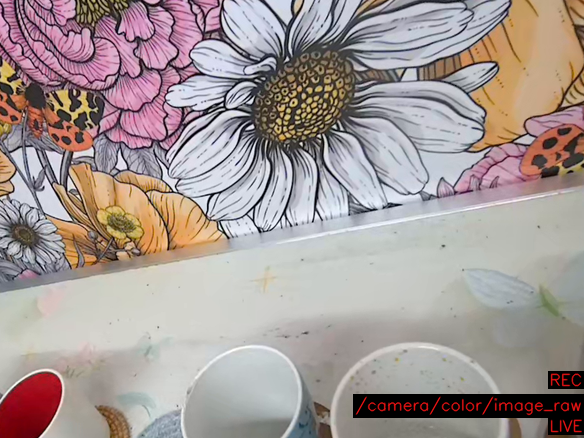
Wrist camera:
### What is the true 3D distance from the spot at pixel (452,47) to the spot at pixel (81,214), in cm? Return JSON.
{"result_cm": 46.5}

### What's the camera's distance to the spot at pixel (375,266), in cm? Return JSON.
{"result_cm": 50.1}

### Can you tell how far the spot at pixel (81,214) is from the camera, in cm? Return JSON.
{"result_cm": 64.0}

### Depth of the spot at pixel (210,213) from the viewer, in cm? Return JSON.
{"result_cm": 61.4}

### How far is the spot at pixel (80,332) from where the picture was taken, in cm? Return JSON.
{"result_cm": 56.7}

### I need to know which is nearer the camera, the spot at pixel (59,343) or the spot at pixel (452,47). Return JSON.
{"result": "spot at pixel (452,47)"}

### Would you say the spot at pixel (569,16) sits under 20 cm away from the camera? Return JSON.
{"result": false}

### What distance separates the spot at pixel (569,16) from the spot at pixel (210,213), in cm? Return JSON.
{"result_cm": 37.1}

